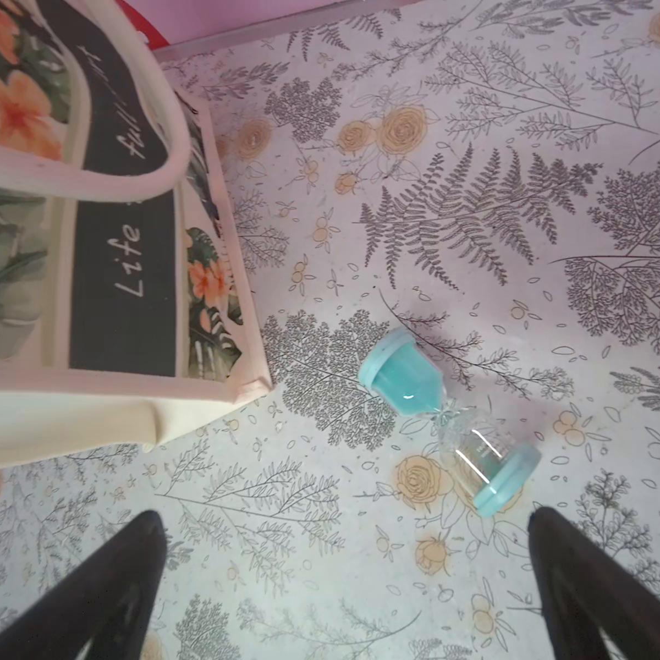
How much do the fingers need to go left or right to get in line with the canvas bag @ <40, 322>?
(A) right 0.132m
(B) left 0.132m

B

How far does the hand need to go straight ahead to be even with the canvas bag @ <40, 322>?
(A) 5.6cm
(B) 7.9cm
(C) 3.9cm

B

